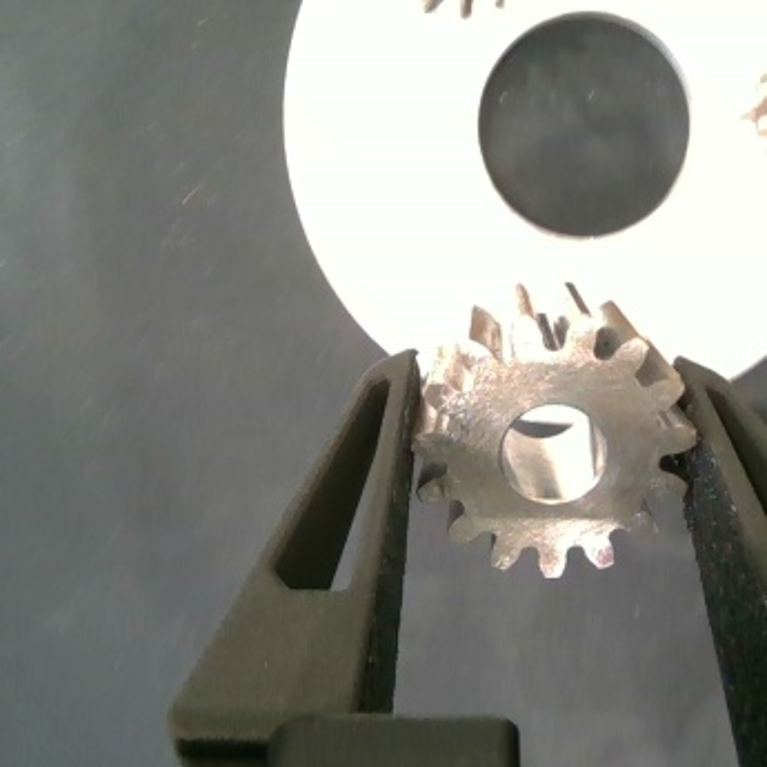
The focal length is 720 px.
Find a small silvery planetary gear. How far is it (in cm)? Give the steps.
Location: (568, 476)
Edge pixels: (449, 526), (648, 342)
Size in pixels = sqrt((648 - 449)**2 + (526 - 342)**2) = 271 px
Real size ~ 4.0 cm
Distance = focal length * real size / size in pixels = 720 * 4.0 / 271 = 10.6 cm
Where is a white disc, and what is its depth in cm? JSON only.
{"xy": [716, 274], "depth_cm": 17.9}
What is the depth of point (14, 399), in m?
0.193
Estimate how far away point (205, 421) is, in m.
0.193
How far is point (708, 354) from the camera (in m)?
0.184
